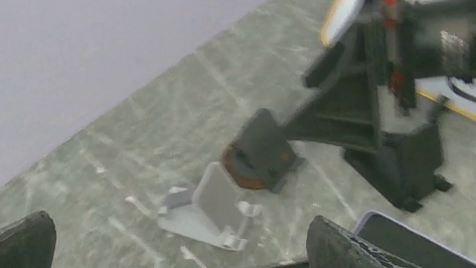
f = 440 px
Fingertips to the pale grey stand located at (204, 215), what's the distance?
(1) 21.8 inches
(2) 54.6 inches
(3) 13.8 inches
(4) 34.5 inches
(3)
Give me the fingertip distance to the black phone located at (379, 230).
(1) 9.7 inches
(2) 17.4 inches
(3) 31.3 inches
(4) 56.1 inches
(2)
